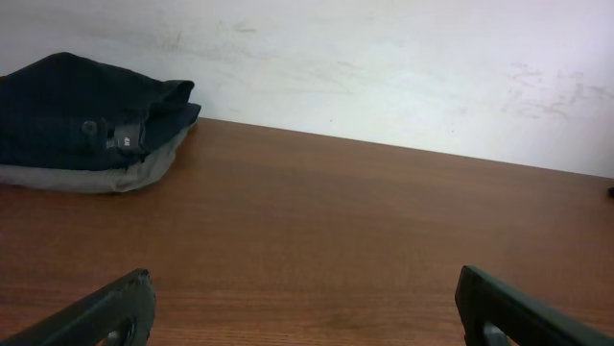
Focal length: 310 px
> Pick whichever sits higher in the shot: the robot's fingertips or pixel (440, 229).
In the shot, pixel (440, 229) appears higher than the robot's fingertips.
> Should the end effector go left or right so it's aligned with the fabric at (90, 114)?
Confirmed: left.
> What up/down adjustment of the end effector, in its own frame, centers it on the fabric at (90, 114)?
Move the gripper 2.7 centimeters down.
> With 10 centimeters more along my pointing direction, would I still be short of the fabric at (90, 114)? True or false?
True
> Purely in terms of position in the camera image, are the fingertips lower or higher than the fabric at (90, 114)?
In the camera image, the fingertips appear lower than the fabric at (90, 114).
